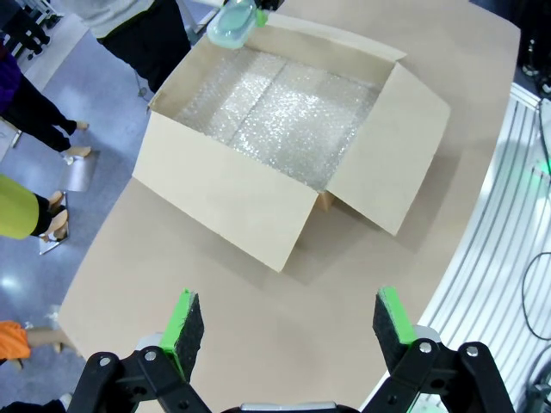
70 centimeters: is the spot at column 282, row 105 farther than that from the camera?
nope
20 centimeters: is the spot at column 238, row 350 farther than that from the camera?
yep
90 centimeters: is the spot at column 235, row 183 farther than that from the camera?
nope
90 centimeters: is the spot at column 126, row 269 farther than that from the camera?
nope
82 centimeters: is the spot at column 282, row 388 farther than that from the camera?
nope
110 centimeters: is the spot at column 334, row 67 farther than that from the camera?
nope
